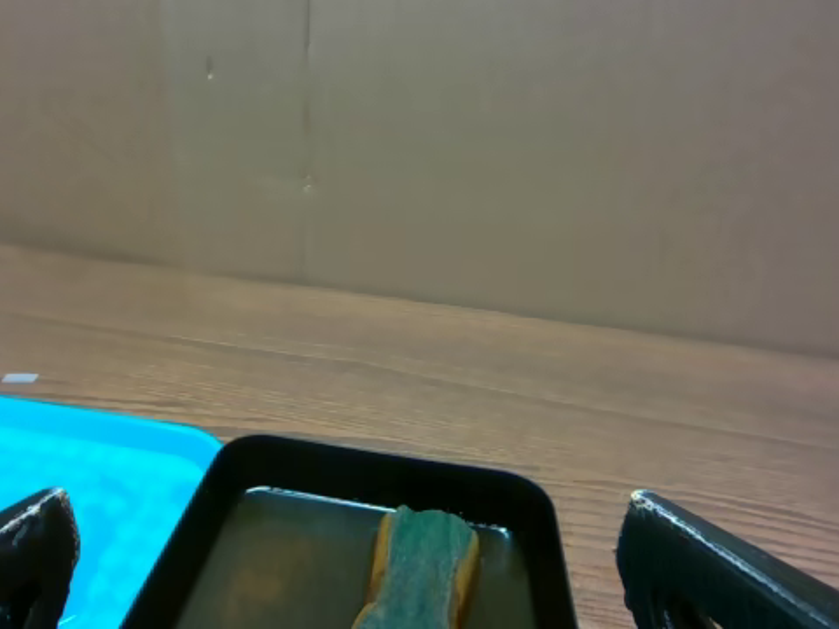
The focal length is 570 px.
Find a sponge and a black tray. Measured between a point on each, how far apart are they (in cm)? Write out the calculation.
Sponge: at (422, 563), depth ≈ 27.2 cm
Black tray: at (228, 507), depth ≈ 33.0 cm
Difference in the image plane ≈ 10.5 cm
Depth difference = 33.0 - 27.2 = 5.8 cm
Straight-line distance = √(difference in the image plane² + depth difference²) = √(10.5² + 5.8²) = 12.0 cm
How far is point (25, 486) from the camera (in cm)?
34.2
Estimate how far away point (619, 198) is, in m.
0.55
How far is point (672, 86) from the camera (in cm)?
49.8
